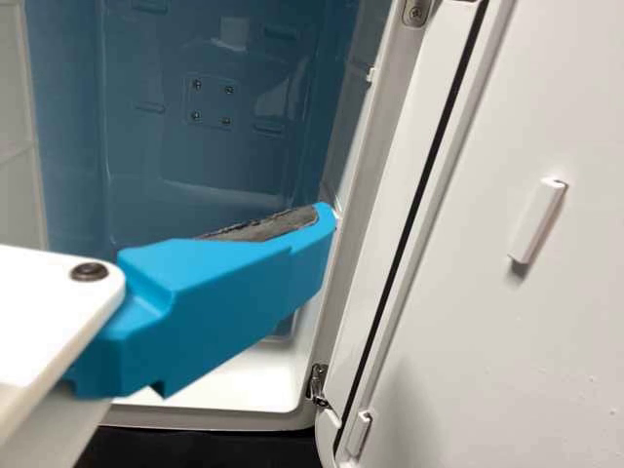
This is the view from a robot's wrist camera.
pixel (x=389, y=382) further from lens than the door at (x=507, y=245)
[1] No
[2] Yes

[2]

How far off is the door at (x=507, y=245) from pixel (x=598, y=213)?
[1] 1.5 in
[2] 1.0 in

[1]

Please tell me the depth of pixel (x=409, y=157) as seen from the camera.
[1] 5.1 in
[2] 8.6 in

[2]

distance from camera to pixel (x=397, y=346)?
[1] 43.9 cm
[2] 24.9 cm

[2]

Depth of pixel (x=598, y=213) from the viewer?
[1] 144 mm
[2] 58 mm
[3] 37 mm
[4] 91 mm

[1]

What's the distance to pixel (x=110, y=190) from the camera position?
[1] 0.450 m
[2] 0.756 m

[1]

